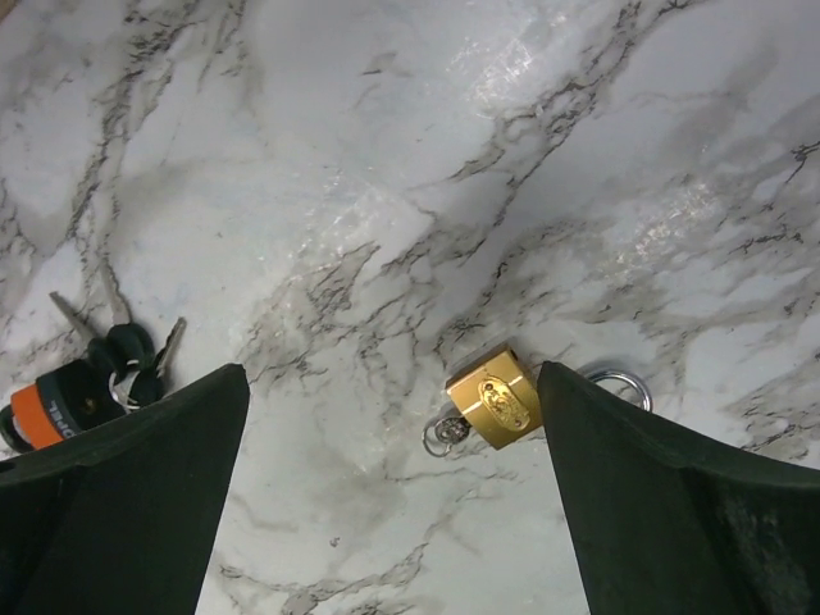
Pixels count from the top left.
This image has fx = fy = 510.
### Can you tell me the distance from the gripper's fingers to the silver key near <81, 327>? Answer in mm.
Around 183 mm to the silver key near <81, 327>.

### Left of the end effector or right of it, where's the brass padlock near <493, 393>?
Right, no doubt.

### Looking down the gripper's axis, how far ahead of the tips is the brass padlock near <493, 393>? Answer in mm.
Looks like 23 mm.

